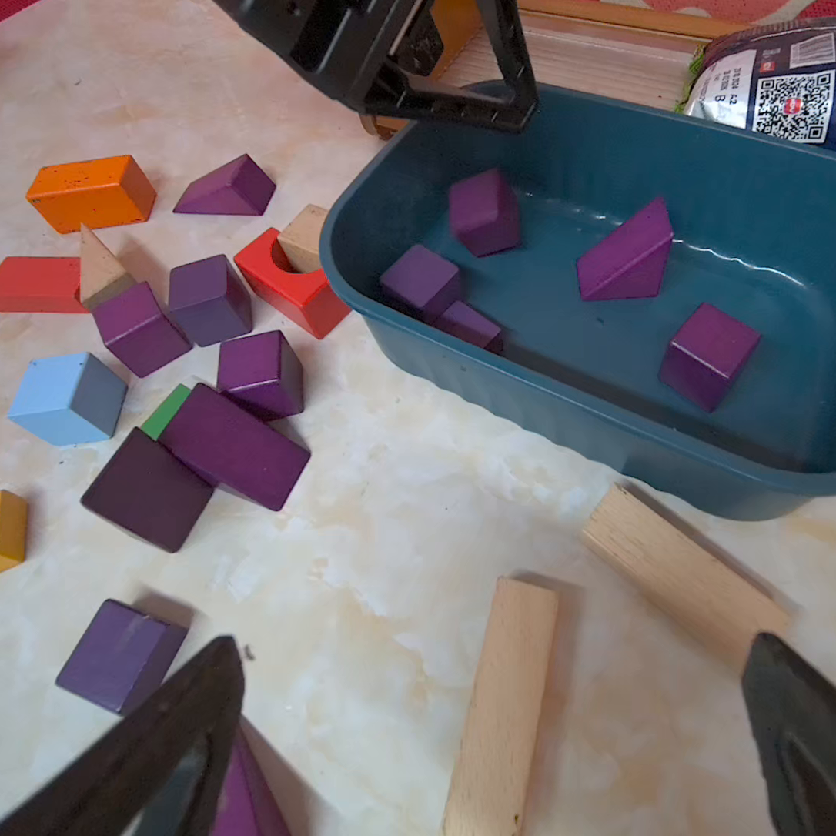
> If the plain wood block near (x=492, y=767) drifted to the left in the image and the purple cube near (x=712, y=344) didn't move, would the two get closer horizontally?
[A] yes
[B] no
B
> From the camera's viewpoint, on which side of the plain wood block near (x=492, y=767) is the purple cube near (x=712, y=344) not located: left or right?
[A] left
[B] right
A
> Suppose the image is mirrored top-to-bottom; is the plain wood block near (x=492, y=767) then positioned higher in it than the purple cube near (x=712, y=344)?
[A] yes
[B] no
A
